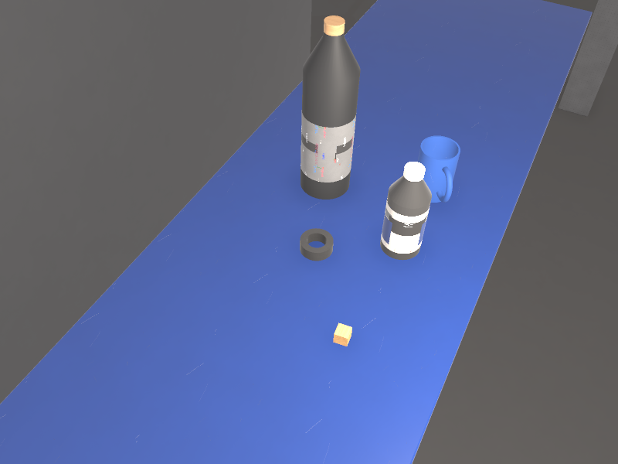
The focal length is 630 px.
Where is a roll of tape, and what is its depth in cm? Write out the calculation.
Location: (316, 251)
Endpoints: (300, 244), (332, 244)
Apparent size = 332 - 300 = 32 px
Real size ≈ 5.1 cm
Depth = focal length × real size / apparent size = 630 × 5.1 / 32 = 100.4 cm
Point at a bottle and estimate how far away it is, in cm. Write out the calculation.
Location: (328, 114)
Endpoints: (302, 106), (356, 108)
Apparent size = √((356 - 302)² + (108 - 106)²) = 54 px
Real size ≈ 8.4 cm
Depth = focal length × real size / apparent size = 630 × 8.4 / 54 = 98.0 cm
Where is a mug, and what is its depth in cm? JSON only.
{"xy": [439, 168], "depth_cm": 104.8}
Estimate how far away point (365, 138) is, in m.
1.222
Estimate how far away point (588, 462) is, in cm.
176.1
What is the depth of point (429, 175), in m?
1.063
